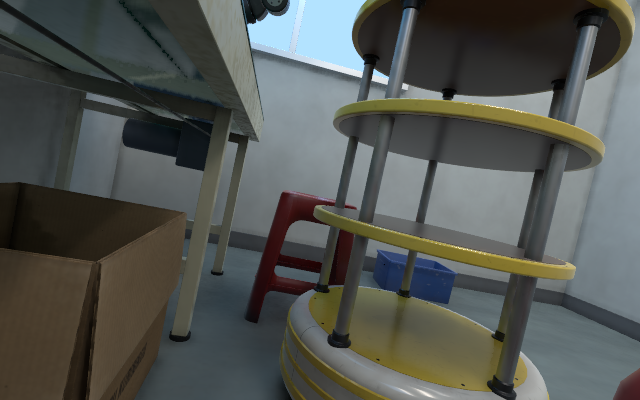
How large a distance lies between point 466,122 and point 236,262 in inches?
57.40

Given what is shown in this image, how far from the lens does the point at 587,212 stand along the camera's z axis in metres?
2.386

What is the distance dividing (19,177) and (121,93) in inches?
29.80

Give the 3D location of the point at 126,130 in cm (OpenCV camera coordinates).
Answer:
(-75.9, -27.2, 129.1)

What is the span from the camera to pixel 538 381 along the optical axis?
0.662 meters

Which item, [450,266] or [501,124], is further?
[450,266]

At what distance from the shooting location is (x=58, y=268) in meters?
0.339

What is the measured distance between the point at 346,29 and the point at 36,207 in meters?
1.900

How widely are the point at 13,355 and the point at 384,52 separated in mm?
904

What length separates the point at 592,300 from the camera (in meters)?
2.223

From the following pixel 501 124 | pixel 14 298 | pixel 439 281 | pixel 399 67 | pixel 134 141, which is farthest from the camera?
pixel 439 281

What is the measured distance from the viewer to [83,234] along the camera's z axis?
748 millimetres

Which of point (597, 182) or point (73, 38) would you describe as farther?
point (597, 182)

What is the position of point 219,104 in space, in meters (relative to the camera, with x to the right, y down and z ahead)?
(-0.269, -0.255, 0.880)

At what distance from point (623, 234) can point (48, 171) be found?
10.483ft

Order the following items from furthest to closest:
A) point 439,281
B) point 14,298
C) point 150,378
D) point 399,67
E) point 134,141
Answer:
1. point 439,281
2. point 134,141
3. point 150,378
4. point 399,67
5. point 14,298

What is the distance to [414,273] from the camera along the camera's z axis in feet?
5.884

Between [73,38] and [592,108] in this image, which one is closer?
[73,38]

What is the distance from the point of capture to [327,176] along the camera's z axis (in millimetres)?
2130

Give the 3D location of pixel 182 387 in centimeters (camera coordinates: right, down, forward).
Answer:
(-29.9, 40.8, 71.6)

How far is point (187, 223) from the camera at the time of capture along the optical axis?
1.458 m

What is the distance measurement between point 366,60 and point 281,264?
2.943ft

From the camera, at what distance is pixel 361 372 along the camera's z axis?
0.574 meters
